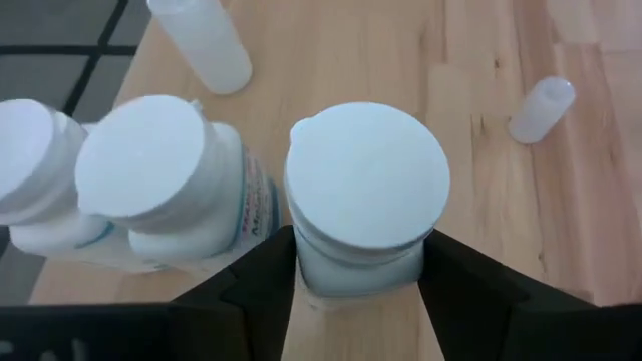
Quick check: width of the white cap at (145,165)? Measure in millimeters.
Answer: Roughly 41 mm.
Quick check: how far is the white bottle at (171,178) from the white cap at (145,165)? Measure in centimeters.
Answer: Roughly 1.0 cm.
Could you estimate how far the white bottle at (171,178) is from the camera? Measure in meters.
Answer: Roughly 0.085 m.
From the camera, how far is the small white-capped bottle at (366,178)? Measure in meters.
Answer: Roughly 0.077 m.
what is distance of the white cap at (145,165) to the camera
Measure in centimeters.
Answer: Roughly 8.8 cm.
